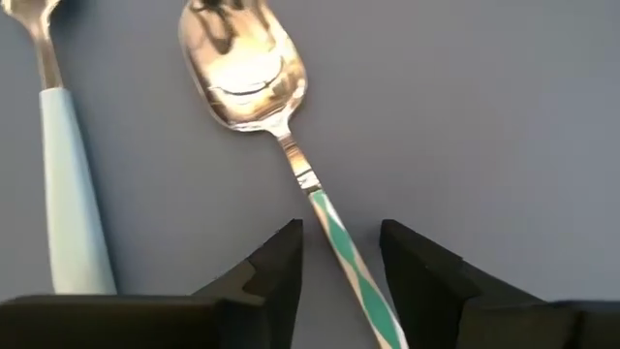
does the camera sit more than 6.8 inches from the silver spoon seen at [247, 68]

No

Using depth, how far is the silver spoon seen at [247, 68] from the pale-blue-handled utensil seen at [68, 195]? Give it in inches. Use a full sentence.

As the crow flies, the silver spoon seen at [247, 68] to the pale-blue-handled utensil seen at [68, 195] is 2.7 inches.

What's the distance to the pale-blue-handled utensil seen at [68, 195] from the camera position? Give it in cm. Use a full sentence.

Seen from the camera, the pale-blue-handled utensil seen at [68, 195] lies at a depth of 9.7 centimeters.

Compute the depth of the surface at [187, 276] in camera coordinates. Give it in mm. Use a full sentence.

The surface at [187, 276] appears at a camera distance of 101 millimeters.

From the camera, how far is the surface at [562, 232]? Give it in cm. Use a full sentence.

The distance from the camera to the surface at [562, 232] is 10.6 centimeters.

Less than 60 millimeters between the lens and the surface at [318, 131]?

No

